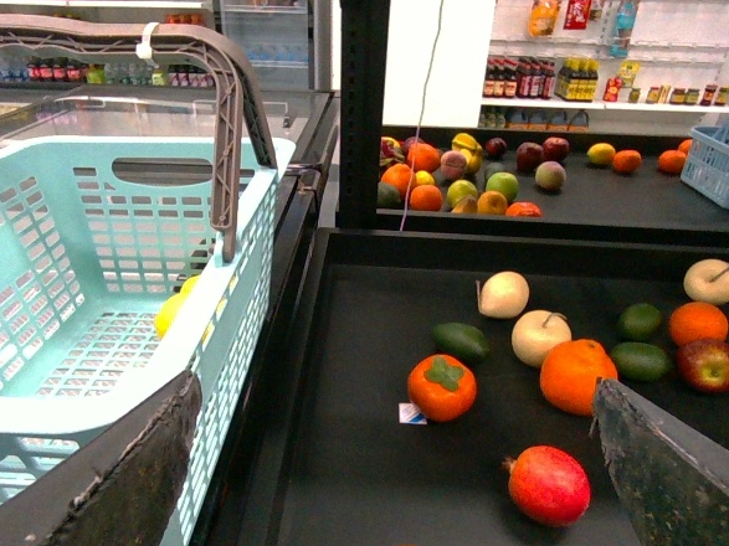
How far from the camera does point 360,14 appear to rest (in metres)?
0.791

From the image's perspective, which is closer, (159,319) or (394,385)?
(159,319)

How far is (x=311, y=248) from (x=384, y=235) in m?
0.161

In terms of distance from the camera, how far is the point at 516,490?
1.670 feet

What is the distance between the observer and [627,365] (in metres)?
0.716

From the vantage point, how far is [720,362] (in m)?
0.687

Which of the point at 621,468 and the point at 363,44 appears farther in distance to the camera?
the point at 363,44

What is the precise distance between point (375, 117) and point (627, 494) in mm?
867

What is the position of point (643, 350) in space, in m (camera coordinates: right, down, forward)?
(0.404, 0.113, 0.719)

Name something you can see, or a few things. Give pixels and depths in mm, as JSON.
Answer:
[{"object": "shelf", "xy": [354, 318], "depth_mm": 830}, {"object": "pale green basket", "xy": [81, 231], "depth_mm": 519}, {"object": "pomegranate", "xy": [547, 485], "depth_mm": 488}, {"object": "persimmon", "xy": [441, 387], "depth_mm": 614}]

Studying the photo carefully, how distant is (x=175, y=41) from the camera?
0.280 m

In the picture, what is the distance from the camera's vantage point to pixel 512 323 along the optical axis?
83.2 centimetres

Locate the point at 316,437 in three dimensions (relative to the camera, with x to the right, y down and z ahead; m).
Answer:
(-0.060, 0.204, 0.607)

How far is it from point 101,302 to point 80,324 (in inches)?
1.56

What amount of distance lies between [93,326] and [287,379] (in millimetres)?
220

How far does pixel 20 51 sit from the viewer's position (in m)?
0.282

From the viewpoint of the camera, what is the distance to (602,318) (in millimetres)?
866

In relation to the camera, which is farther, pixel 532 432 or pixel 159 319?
pixel 532 432
